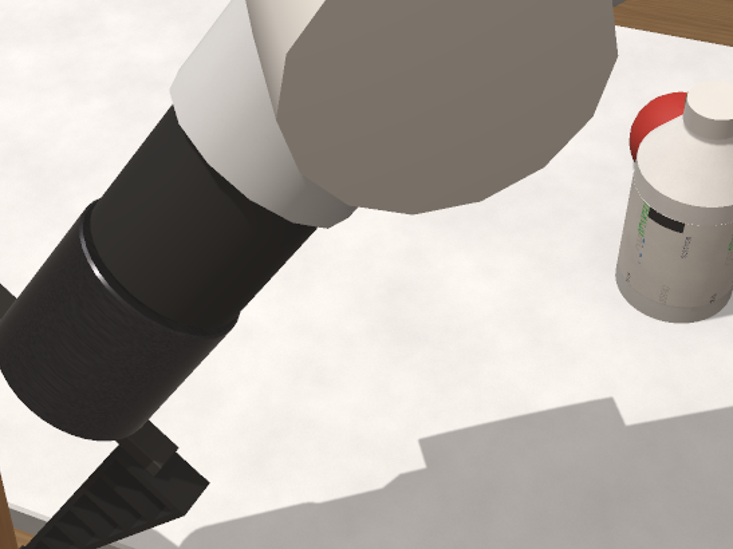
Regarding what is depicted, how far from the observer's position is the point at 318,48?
279mm

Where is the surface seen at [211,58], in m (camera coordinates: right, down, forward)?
(-0.046, -0.064, 0.331)

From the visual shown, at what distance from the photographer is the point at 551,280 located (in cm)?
67.4

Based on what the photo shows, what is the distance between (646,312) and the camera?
0.652 m

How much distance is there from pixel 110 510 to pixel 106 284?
11.0 cm

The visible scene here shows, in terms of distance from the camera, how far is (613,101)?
0.777 metres

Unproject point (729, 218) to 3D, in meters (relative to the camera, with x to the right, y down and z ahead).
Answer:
(0.188, -0.029, 0.584)

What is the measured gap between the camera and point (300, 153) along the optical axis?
304 millimetres

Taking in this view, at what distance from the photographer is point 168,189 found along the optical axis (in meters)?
0.346

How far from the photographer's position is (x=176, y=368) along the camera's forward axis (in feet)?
1.262

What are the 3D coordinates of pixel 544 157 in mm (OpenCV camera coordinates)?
(52, -34, 327)

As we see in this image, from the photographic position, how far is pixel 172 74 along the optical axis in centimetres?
82.0

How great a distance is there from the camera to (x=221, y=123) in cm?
32.7
